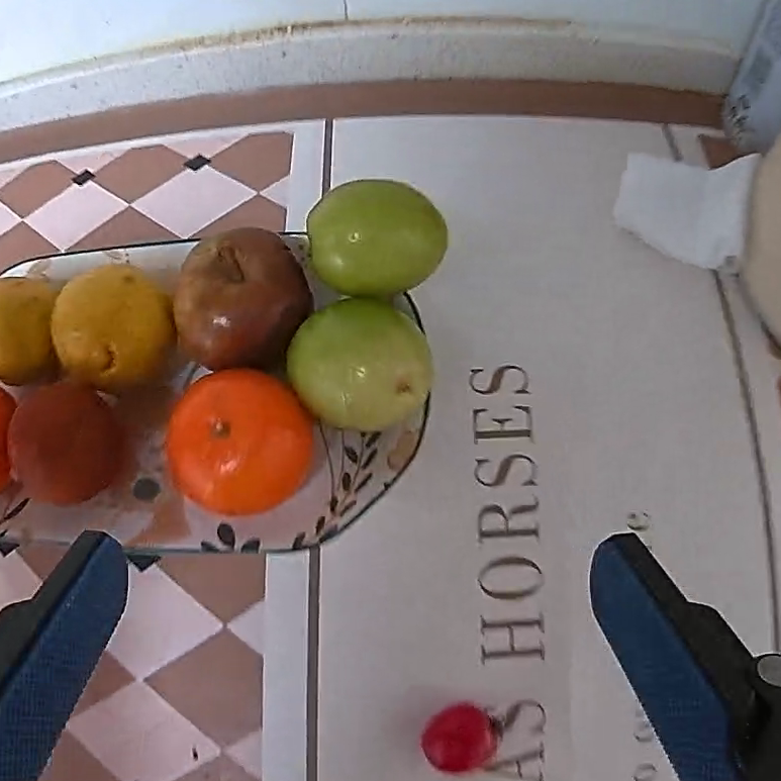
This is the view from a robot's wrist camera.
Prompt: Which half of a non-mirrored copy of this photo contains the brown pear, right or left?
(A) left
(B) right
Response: (A) left

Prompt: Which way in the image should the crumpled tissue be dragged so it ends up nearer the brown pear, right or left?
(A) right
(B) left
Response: (B) left

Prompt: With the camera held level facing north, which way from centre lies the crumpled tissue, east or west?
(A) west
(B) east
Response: (B) east

